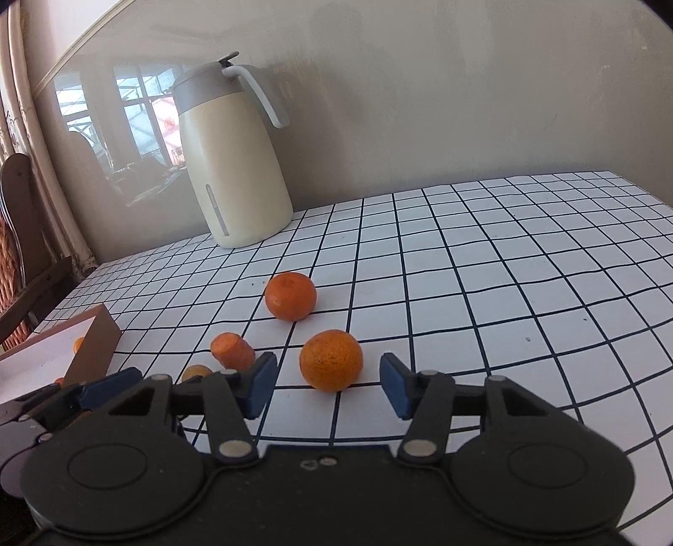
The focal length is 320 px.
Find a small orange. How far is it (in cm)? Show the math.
Pixel: (290, 294)
Opposite edges: (264, 296), (316, 296)
Apparent size = 316 - 264 = 52 px
True size ≈ 4.2 cm
Distance from the camera = focal length · true size / apparent size = 320 · 4.2 / 52 = 25.8 cm
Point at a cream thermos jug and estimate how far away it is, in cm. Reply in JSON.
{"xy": [230, 156], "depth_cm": 37.6}
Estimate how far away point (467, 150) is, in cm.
43.8
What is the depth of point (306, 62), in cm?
40.1
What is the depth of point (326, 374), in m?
0.176
